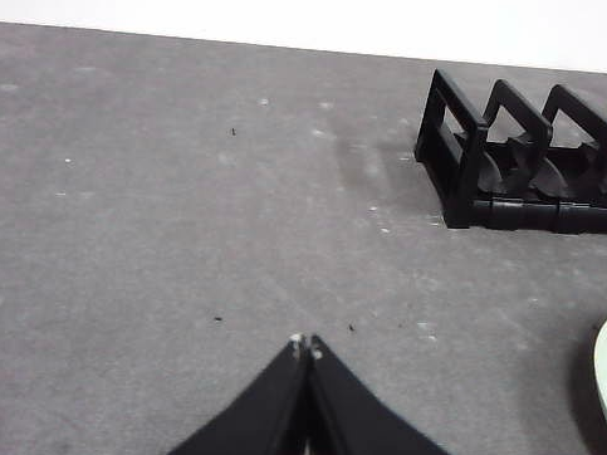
From the camera, how far is the point at (579, 278)?
A) 37.5 cm B) 20.1 cm
A) 37.5 cm
From the camera, how far is the point at (192, 89)?
A) 18.1 cm B) 105.1 cm C) 32.6 cm D) 58.5 cm
D) 58.5 cm
From the camera, how far is the point at (127, 175)?
A) 71.3 cm B) 42.6 cm
B) 42.6 cm
From the camera, how far is the point at (505, 389)?
A) 28.8 cm B) 120.4 cm C) 58.9 cm D) 246.2 cm
A) 28.8 cm
From the camera, how far is the point at (89, 334)?
A) 28.8 cm B) 76.8 cm C) 47.1 cm D) 17.7 cm
A) 28.8 cm
From the camera, how far is the point at (510, 257)?
A) 23.2 cm B) 13.8 cm C) 38.8 cm D) 65.1 cm
C) 38.8 cm
